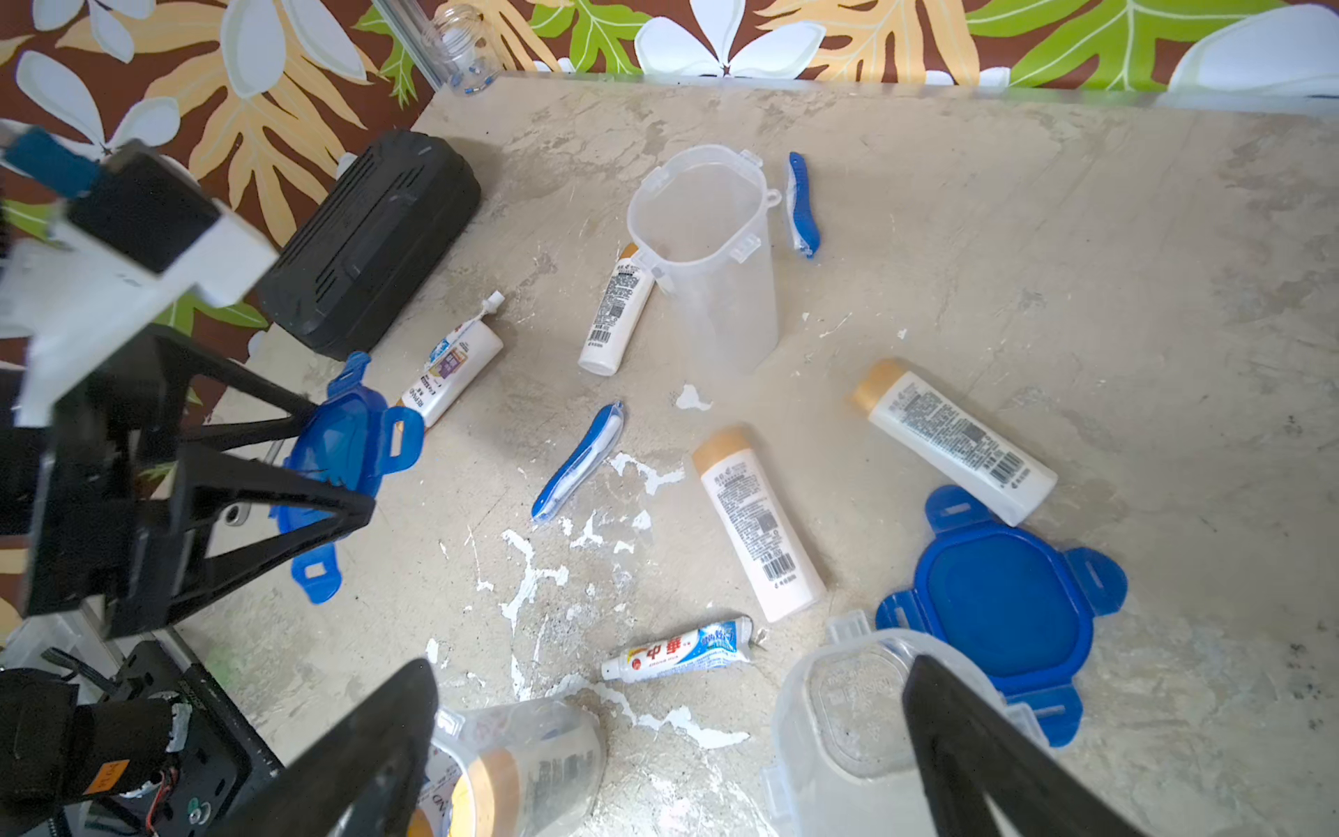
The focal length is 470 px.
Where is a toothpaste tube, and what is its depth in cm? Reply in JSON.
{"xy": [713, 646], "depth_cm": 29.9}
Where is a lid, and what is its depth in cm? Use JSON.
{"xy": [1006, 597], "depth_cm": 26.8}
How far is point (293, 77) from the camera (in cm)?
58.9
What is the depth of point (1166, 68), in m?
0.367
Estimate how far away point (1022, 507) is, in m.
0.267
